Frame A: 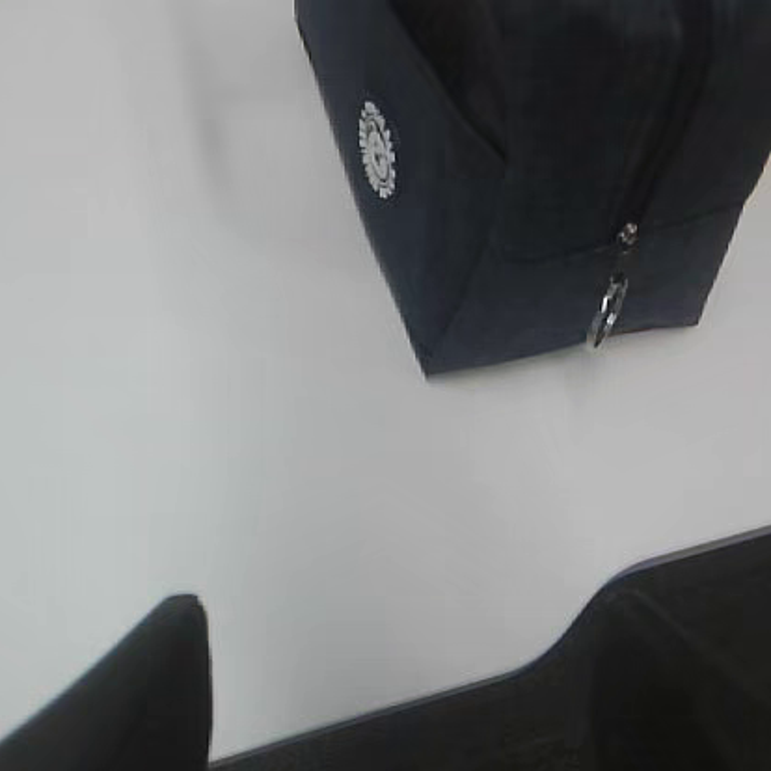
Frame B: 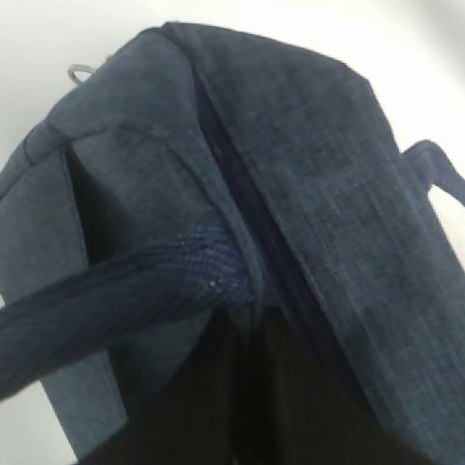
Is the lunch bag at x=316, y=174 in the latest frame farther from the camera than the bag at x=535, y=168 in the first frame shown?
No.

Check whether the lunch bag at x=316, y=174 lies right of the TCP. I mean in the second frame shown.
Yes.

